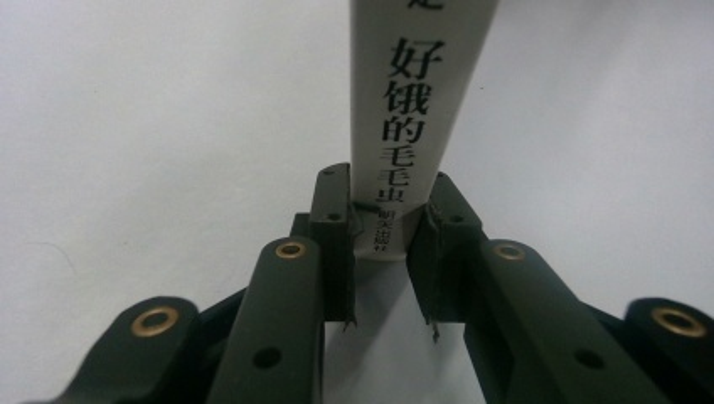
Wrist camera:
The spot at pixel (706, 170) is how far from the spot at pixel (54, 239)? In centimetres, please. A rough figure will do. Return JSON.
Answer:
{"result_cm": 22}
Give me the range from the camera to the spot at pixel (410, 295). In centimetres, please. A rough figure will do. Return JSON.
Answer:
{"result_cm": 10}
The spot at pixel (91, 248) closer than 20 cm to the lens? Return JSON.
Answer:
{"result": true}
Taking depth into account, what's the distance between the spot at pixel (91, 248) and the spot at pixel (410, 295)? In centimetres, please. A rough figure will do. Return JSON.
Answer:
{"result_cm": 9}
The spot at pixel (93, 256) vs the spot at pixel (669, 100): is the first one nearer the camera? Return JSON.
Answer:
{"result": true}
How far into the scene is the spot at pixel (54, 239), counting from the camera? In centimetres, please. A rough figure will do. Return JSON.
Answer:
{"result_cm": 11}
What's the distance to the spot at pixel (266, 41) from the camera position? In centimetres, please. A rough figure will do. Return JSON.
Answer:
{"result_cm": 15}
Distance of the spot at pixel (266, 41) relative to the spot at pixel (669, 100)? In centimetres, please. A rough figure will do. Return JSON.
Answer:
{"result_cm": 17}
